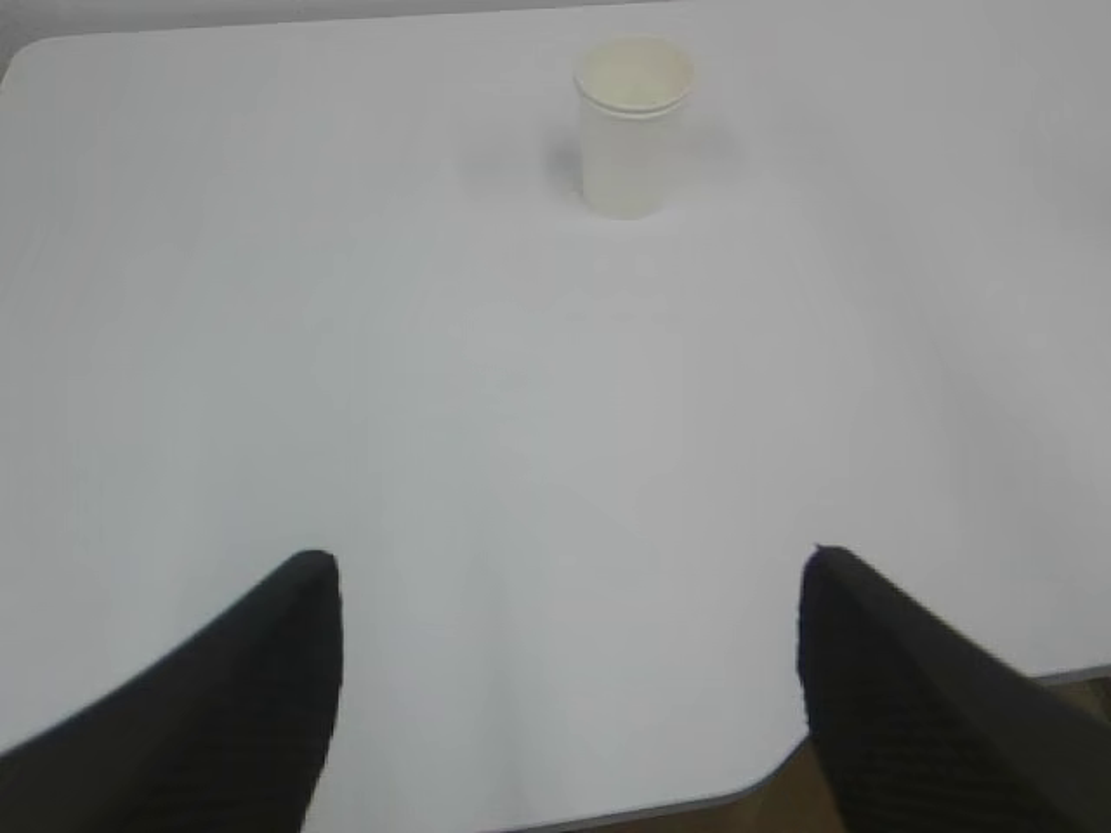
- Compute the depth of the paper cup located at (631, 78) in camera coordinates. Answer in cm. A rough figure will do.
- 51 cm
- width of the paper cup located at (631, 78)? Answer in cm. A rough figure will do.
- 6 cm
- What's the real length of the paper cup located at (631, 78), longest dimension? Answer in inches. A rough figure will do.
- 4 in
